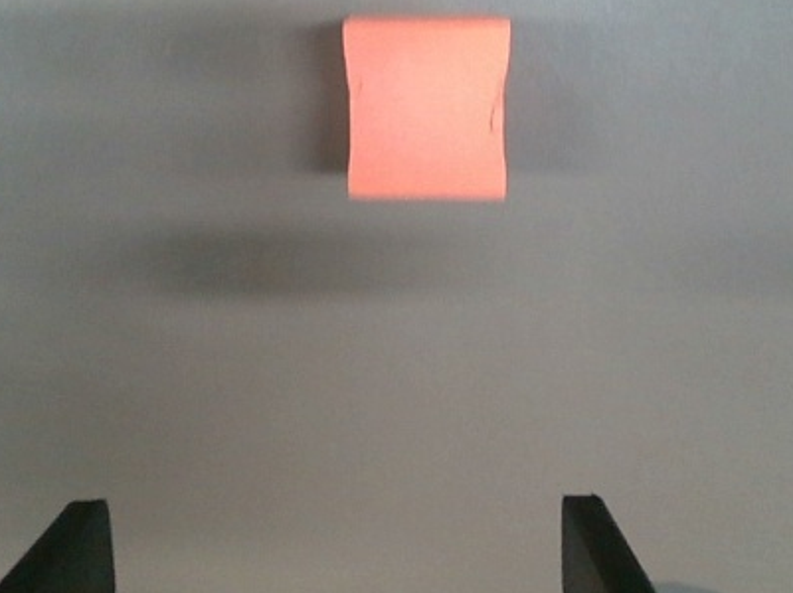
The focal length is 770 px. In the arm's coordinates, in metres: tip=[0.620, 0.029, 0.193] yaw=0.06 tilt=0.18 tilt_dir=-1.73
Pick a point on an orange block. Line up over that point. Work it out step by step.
Orange block: pixel (426, 76)
Going straight down, the gripper lands at: (376, 243)
Offset right in the picture ≈ 0.022 m
Offset up in the picture ≈ 0.080 m
Picture right, in the arm's axes = (cos(yaw), sin(yaw)) = (cos(0.06), sin(0.06)) = (0.998, 0.060)
Picture up, in the arm's axes = (-sin(yaw), cos(yaw)) = (-0.060, 0.998)
Move = offset right × picture right + offset up × picture up = 0.022 × (0.998, 0.060) + 0.080 × (-0.060, 0.998) = (0.017, 0.081) m
Target = tip + move = (0.620, 0.029) + (0.017, 0.081) = (0.637, 0.110) m
Distance to move = √(0.017² + 0.081²) = 0.083 m
Lined up to begin with (within 0.02 m)? 0.083 ≥ 0.02, so no
